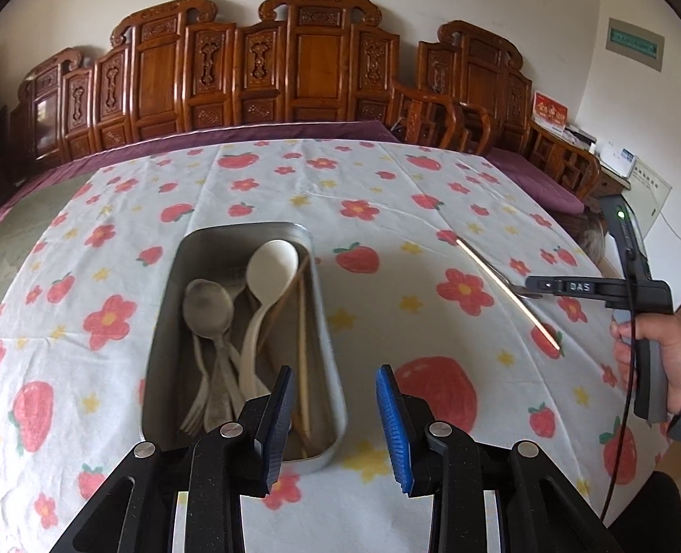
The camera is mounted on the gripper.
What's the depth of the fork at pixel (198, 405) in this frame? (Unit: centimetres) approximately 17.2 cm
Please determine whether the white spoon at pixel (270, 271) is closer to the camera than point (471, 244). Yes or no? yes
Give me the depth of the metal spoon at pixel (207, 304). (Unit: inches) approximately 9.3 in
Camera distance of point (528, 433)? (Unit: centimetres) approximately 19.1 cm
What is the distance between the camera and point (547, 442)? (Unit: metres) approximately 0.183 m
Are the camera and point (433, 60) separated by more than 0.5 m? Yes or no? yes
